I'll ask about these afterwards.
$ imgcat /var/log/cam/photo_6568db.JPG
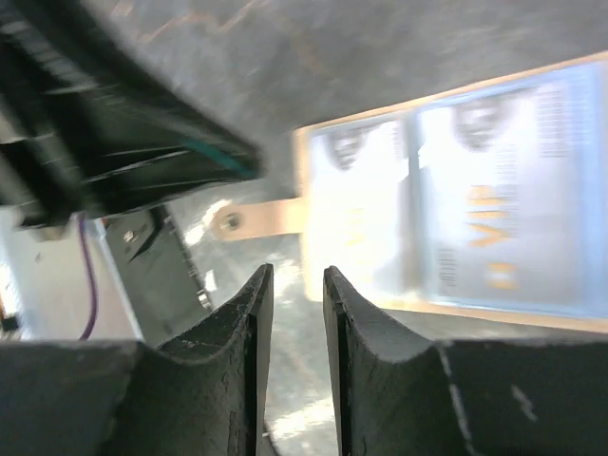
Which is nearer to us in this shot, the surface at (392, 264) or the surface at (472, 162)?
That's the surface at (472, 162).

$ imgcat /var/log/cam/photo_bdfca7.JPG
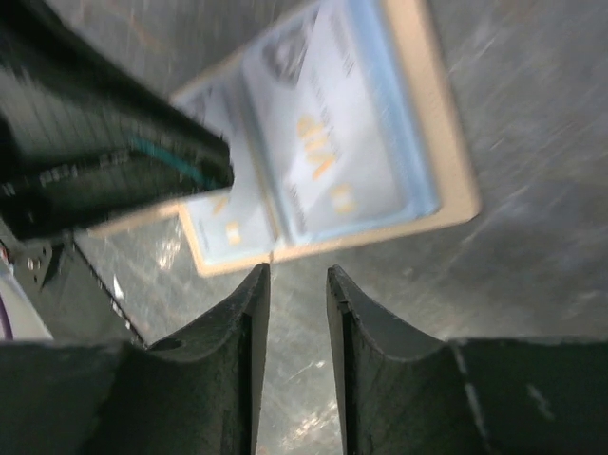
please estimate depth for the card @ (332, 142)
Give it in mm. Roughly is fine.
It's about 162 millimetres away.

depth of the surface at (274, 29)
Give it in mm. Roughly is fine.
The surface at (274, 29) sits about 170 millimetres away.

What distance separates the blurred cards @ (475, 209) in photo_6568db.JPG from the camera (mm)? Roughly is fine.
The depth is 169 millimetres.

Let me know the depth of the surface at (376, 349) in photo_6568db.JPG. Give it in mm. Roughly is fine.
The camera is 70 millimetres from the surface at (376, 349) in photo_6568db.JPG.

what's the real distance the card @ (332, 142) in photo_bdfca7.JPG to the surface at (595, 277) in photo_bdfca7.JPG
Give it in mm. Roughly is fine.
Best guess: 109 millimetres.

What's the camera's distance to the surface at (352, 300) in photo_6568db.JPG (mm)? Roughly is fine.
It's about 104 millimetres away.

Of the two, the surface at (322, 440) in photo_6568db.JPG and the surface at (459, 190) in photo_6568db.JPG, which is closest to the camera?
The surface at (459, 190) in photo_6568db.JPG is the nearer one.

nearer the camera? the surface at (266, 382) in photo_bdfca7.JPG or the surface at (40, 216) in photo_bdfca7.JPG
The surface at (40, 216) in photo_bdfca7.JPG is nearer the lens.

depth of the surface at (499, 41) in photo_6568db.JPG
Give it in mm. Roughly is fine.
It's about 156 millimetres away.

